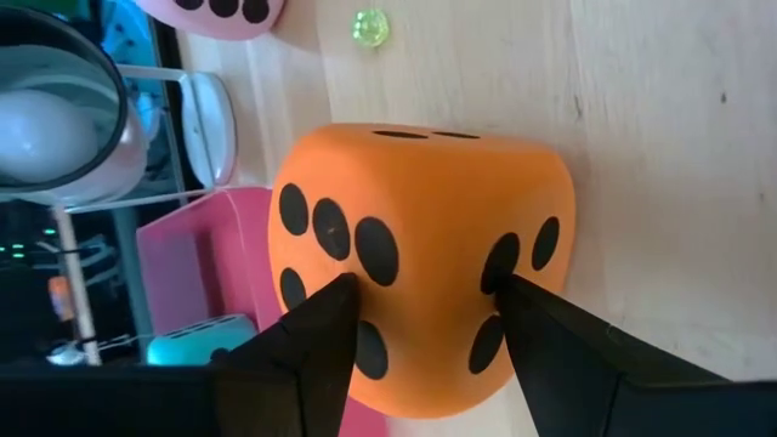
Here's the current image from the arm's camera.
L/R offset to the die seen at (419,260): 4 millimeters left
distance camera to the die seen at (419,260): 90 millimeters
